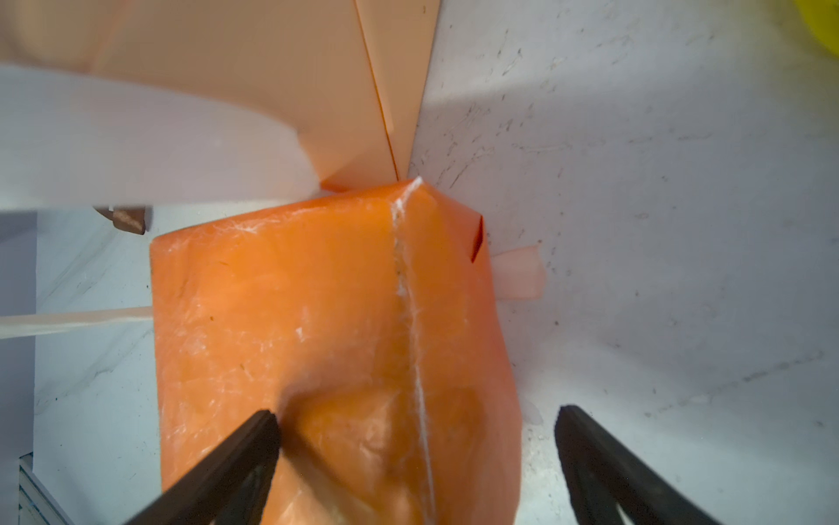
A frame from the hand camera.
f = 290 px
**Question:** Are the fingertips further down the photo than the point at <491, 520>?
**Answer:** no

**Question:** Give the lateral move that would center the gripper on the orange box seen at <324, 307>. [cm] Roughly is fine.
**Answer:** left 3

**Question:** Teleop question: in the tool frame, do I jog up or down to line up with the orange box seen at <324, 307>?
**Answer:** up

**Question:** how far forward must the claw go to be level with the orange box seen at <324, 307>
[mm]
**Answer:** 8

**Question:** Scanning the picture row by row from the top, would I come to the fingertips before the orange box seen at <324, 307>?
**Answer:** no

